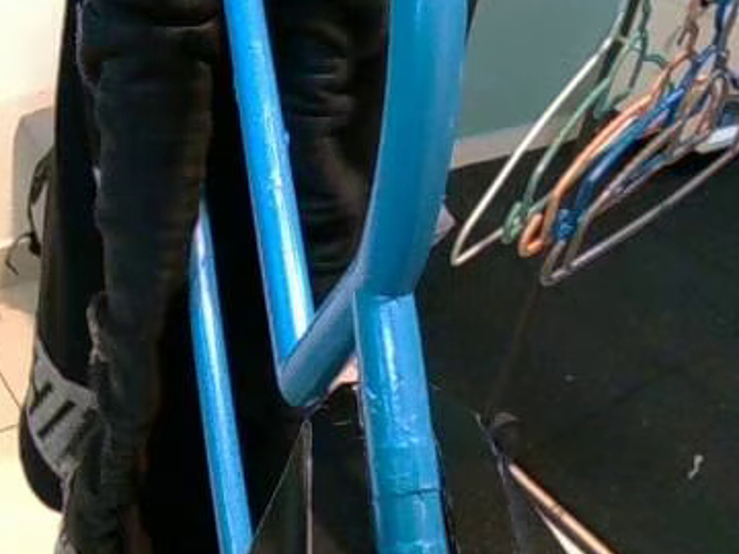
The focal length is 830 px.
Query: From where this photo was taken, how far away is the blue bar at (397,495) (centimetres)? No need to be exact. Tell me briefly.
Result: The blue bar at (397,495) sits 7 cm from the camera.
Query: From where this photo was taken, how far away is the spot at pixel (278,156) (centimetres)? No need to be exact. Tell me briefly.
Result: The spot at pixel (278,156) sits 14 cm from the camera.
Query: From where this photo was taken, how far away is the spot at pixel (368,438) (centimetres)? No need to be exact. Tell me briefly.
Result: The spot at pixel (368,438) sits 8 cm from the camera.
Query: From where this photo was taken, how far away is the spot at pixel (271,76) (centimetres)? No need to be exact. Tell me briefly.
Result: The spot at pixel (271,76) sits 15 cm from the camera.
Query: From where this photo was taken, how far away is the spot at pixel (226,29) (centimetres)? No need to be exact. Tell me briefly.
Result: The spot at pixel (226,29) sits 15 cm from the camera.
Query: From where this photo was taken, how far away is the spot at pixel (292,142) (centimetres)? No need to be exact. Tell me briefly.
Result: The spot at pixel (292,142) sits 16 cm from the camera.
